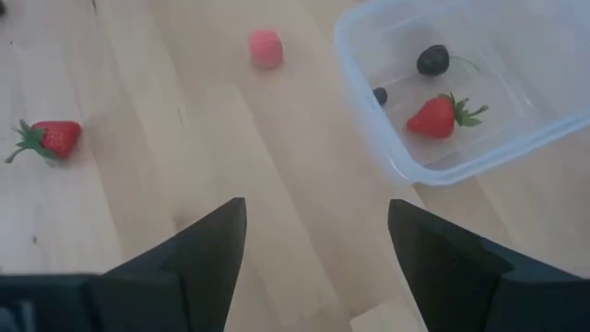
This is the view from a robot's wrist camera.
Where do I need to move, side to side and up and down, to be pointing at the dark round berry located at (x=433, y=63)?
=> Right 0.11 metres / up 0.05 metres.
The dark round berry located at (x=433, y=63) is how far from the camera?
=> 0.25 metres.
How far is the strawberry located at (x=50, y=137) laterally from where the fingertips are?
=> Left 0.22 metres.
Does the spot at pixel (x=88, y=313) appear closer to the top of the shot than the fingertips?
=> No.
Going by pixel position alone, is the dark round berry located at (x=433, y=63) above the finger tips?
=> Yes.
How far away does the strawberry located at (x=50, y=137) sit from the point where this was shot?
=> 0.25 metres.
